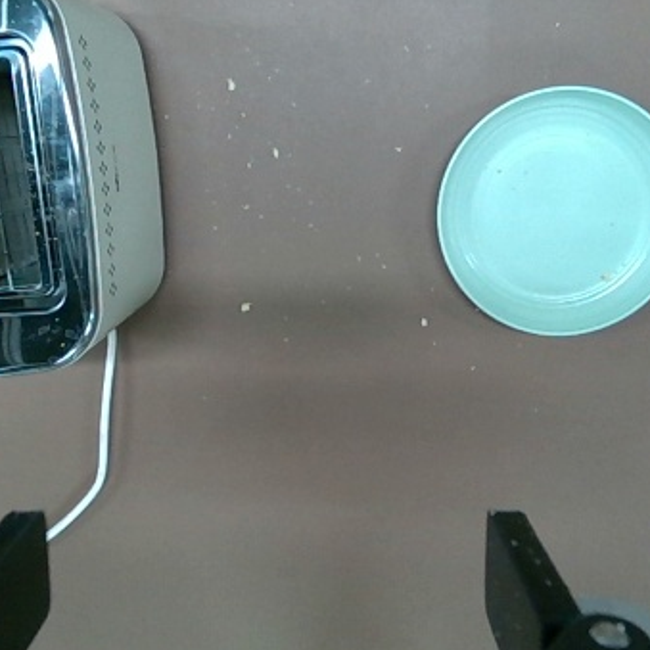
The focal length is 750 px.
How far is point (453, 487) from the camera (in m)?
0.651
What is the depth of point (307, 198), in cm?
61.6
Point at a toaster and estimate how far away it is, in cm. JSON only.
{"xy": [31, 73], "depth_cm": 43.1}
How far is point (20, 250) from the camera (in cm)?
46.2
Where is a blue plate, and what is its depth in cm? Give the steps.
Location: (564, 198)
Endpoints: (564, 87), (564, 334)
Span in pixels = 334 - 87 = 247 px
True span ≈ 19.8 cm
Depth = focal length * true span / span in pixels = 750 * 19.8 / 247 = 60.1 cm
